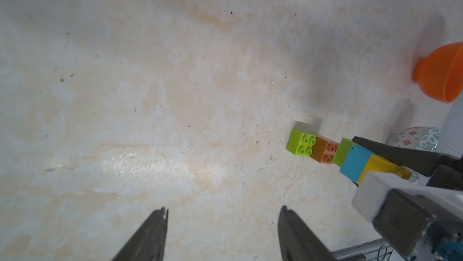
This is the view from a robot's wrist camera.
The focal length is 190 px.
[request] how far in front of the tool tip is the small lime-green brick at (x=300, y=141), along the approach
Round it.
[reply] 16 cm
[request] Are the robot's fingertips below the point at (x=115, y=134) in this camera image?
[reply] yes
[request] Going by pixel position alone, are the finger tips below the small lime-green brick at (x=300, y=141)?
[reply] yes
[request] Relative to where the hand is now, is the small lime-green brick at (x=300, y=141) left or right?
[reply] right
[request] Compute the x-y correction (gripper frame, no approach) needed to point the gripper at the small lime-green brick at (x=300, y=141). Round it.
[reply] right: 12 cm and down: 8 cm
